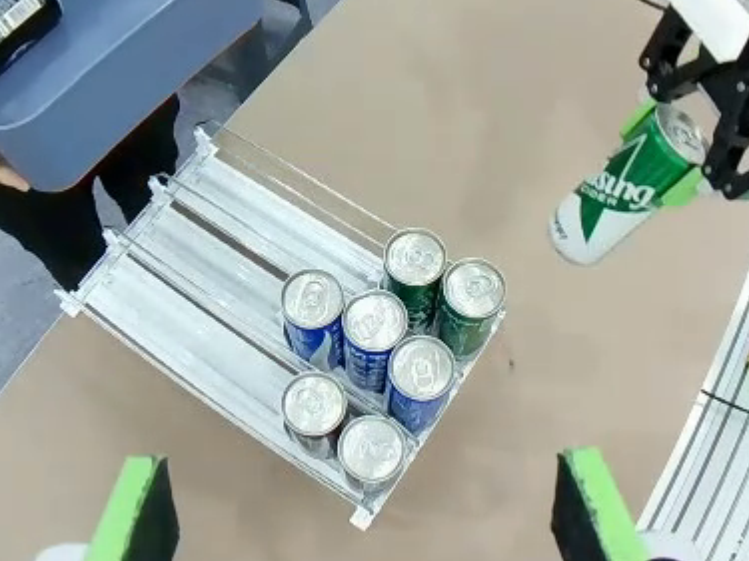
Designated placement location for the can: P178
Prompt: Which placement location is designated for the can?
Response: P178

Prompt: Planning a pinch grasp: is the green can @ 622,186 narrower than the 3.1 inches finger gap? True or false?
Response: true

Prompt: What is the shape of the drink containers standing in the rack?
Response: The drink containers are cylindrical.

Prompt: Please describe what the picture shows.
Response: The picture shows a rack of drink cans on a brown surface, while a robotic gripper at the upper right holds a green and white can.

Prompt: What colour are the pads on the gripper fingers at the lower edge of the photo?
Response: Bright green

